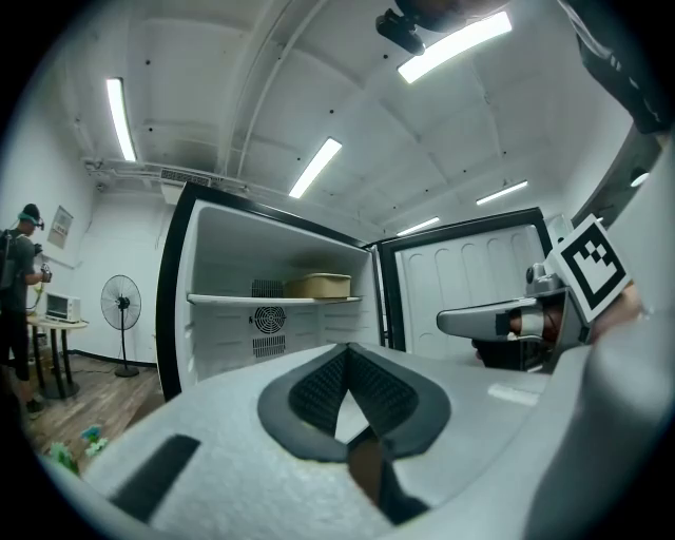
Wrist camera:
Could you estimate how far the surface at [311, 194] is from the camera?
I'd say 3.56 meters.
What's the depth to the surface at [331, 140]?
It's about 1.49 meters away.
Estimate how far from the lens the surface at [230, 354] is.
That's 0.29 meters.
Figure out whether the surface at [390, 194] or the surface at [233, 303] is nearer the camera.
That would be the surface at [233, 303].
Distance from camera: which is greater, the surface at [346, 208] or the surface at [225, 157]?
I'd go with the surface at [346, 208].
